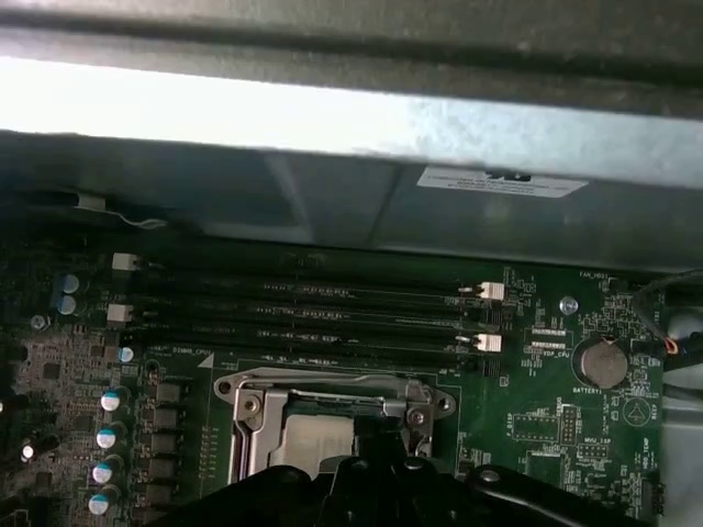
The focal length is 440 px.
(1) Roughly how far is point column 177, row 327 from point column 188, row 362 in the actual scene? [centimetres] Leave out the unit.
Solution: 1.6
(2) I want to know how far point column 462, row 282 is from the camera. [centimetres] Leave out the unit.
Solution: 18.9
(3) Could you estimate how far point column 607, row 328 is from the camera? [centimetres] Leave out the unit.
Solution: 19.0
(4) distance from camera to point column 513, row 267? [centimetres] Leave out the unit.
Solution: 18.9
